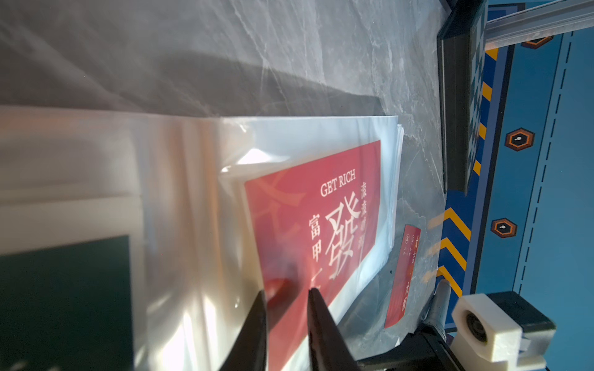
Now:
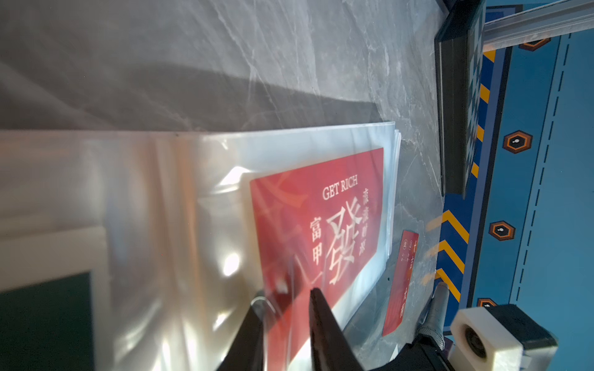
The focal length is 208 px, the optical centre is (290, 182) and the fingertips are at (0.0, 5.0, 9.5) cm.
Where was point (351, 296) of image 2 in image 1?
[351, 287]
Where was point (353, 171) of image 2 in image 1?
[357, 162]
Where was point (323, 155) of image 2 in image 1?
[330, 145]
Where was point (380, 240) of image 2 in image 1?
[380, 233]
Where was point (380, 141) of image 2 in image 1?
[384, 134]
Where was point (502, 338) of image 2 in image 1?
[502, 321]
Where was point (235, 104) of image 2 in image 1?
[249, 94]
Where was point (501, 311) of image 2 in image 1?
[501, 297]
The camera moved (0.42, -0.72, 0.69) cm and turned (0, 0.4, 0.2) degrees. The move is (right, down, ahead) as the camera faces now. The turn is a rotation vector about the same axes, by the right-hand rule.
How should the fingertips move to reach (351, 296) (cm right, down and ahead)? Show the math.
Match in image 1: (351, 287)
Lens distortion: small
With the camera's turn undone = (351, 287) rotated by (0, -0.4, -0.2) degrees = (350, 287)
Disparity in y = 287 − 296 = -9 px, too small to triangulate
Depth by eye ≈ 17.2 cm
Right of the camera ≈ 5.1 cm
Down from the camera ≈ 8.8 cm
From the fingertips = (right, down, depth) − fingertips = (5.1, 8.8, 17.2) − (0.0, 5.0, 9.5) = (5.1, 3.8, 7.7) cm
Between the fingers? no
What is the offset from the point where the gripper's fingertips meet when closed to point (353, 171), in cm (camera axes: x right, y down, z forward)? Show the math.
Match in image 1: (357, 162)
Lens distortion: small
With the camera's turn undone = (357, 162) rotated by (0, -0.4, -0.2) degrees = (355, 162)
Disparity in y = 162 − 171 = -9 px, too small to triangulate
Depth by eye ≈ 15.0 cm
Right of the camera = (x − centre x) × depth / focal length = (353 − 290) × 15.0 / 208 = 4.5 cm
Down from the camera = (y − centre y) × depth / focal length = (171 − 182) × 15.0 / 208 = -0.8 cm
From the fingertips = (right, down, depth) − fingertips = (4.5, -0.8, 15.0) − (0.0, 5.0, 9.5) = (4.5, -5.8, 5.5) cm
Between the fingers? no
